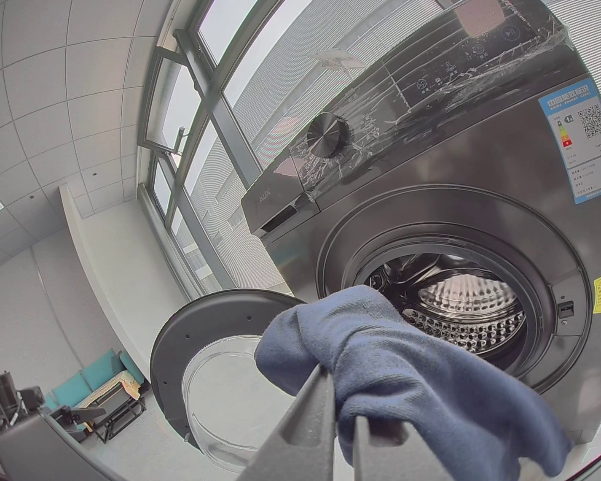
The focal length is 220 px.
What's the distance to the surface at (156,129) from the camera position? 7.9 ft
What's the distance to the surface at (525,187) from the camera position? 0.5 ft
What's the distance to the surface at (161,159) from the camera position? 8.7 ft
What's the distance to the surface at (339,48) from the camera position? 2.9 ft
What's the distance to the surface at (234,321) from the camera position? 1.3 ft
What's the distance to the surface at (154,142) from the camera position? 8.2 ft
Estimate the real-world distance between the surface at (234,321) and the surface at (154,142). 10.1 ft
